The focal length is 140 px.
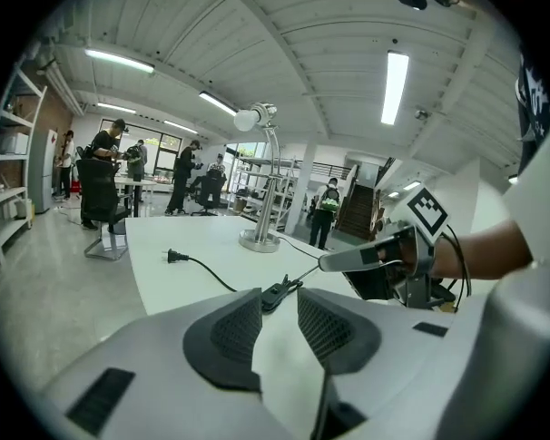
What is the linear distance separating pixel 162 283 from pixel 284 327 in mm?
219

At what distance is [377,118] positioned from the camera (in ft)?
6.081

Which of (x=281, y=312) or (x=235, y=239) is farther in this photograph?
(x=235, y=239)

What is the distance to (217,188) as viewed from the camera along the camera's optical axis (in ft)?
9.000

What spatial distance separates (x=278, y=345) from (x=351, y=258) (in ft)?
0.507

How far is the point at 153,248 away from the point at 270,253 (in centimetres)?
33.3

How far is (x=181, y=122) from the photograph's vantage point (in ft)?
11.419

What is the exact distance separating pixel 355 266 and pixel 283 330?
14.3 cm

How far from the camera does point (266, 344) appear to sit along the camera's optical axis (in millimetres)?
144

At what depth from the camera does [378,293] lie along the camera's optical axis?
6.41 inches

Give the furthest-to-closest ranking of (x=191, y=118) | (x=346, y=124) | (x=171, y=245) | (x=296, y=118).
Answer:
1. (x=191, y=118)
2. (x=296, y=118)
3. (x=346, y=124)
4. (x=171, y=245)

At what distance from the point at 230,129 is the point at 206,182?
2781 mm

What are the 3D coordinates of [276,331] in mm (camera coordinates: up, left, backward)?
(-165, -1, -168)

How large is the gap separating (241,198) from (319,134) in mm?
2747

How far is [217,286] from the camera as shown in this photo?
0.759 feet

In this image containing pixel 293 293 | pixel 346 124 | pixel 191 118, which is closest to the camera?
pixel 293 293

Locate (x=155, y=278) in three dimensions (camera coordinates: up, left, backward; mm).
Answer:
(-103, 216, -190)

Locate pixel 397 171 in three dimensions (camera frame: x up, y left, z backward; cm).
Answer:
(141.6, -352.4, -303.1)

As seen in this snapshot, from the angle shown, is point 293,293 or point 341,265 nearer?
point 341,265

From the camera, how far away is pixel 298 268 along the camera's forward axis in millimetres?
378

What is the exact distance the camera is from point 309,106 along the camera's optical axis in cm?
202.7

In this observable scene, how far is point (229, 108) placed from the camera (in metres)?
2.301

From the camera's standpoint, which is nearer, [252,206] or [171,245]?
[171,245]
